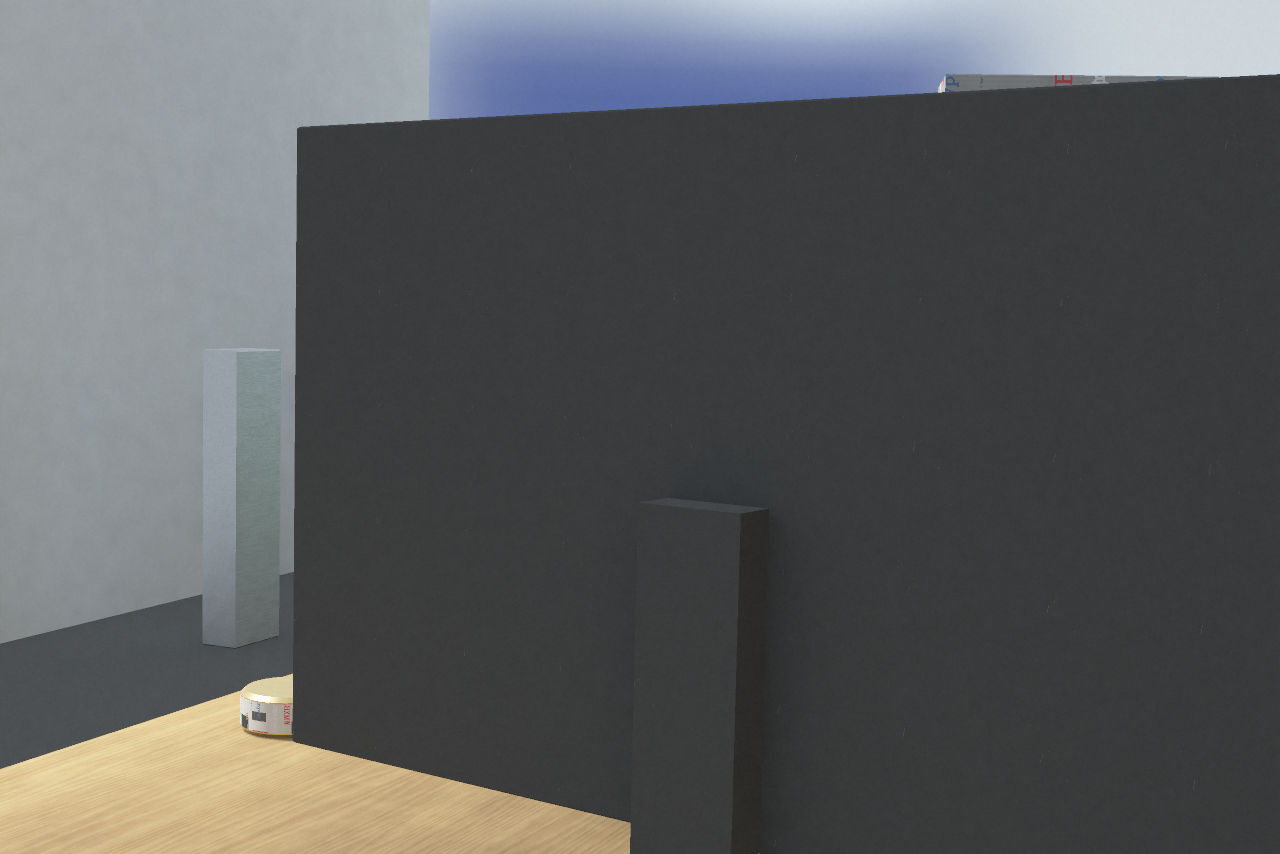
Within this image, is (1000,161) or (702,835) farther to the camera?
(702,835)

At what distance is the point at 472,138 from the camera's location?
2.767 feet

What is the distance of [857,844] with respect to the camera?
0.739 meters

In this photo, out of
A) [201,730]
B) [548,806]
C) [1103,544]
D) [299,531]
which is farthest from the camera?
[201,730]

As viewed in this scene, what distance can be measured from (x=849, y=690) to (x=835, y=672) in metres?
0.010

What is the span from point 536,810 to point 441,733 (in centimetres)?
35.5

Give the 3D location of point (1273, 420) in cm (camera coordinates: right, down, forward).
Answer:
(24.0, -0.2, 63.0)

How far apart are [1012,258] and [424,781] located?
752 millimetres

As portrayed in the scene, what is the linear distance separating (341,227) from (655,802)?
0.353 metres

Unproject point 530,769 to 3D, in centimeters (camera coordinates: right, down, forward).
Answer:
(-5.6, 17.4, 84.3)

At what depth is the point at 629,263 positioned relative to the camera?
793 mm

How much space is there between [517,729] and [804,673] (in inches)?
6.80

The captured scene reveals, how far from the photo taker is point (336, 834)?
1.145m

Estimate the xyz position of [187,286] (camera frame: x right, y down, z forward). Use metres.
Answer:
(-1.402, -0.435, 5.141)

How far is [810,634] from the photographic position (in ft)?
2.452

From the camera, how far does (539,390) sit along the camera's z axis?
82.7cm

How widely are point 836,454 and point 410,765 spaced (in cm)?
31.1

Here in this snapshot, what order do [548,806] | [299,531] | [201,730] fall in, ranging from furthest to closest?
[201,730]
[548,806]
[299,531]

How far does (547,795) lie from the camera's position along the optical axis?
838mm

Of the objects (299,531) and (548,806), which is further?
(548,806)

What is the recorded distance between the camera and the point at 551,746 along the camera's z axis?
0.834m

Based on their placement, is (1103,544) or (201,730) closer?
(1103,544)

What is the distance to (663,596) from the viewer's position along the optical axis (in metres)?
0.759
